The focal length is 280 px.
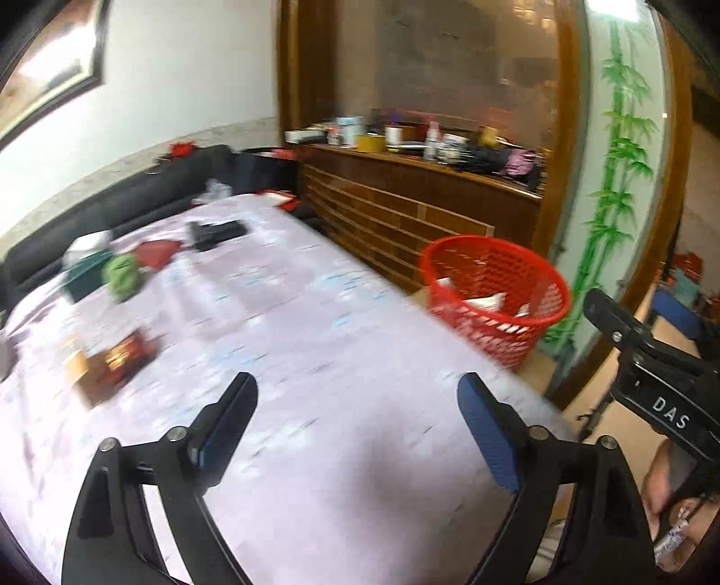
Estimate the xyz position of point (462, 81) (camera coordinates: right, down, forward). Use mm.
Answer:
(303, -637, 578)

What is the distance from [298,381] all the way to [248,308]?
5.20 inches

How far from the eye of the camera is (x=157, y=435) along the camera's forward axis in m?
0.183

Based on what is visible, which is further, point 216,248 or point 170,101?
point 170,101

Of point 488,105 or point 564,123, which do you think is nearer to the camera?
point 564,123

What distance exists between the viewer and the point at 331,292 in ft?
1.132

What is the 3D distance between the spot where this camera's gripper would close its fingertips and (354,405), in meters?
0.110

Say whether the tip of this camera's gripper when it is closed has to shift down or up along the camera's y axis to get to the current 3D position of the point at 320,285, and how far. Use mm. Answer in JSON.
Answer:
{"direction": "up", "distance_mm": 54}

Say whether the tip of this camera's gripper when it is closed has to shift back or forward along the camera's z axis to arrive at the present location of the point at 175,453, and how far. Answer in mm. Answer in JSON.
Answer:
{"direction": "back", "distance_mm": 74}

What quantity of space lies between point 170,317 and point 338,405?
0.260 meters

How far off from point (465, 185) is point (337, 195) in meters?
0.557

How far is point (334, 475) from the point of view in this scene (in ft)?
0.576

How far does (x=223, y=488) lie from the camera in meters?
0.157

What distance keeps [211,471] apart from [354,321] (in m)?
0.248

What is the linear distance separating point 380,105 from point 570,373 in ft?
3.821

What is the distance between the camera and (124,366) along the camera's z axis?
0.731 feet

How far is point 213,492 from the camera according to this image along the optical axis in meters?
0.153

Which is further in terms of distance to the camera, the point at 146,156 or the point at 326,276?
the point at 146,156

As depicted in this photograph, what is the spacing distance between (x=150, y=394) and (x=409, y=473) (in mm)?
261

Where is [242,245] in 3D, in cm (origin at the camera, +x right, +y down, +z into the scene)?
(-21.1, -9.7, 46.5)

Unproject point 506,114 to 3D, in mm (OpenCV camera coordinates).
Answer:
(395, -496, 538)

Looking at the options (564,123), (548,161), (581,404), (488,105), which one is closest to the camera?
(564,123)

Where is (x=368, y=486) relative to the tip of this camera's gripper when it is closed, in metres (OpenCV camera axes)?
(0.007, 0.101, 0.038)

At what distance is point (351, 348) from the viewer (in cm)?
27.5

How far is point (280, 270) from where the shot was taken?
0.395 metres

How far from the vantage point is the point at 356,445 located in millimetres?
196

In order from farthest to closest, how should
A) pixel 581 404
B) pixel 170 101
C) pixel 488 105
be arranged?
pixel 170 101 → pixel 581 404 → pixel 488 105
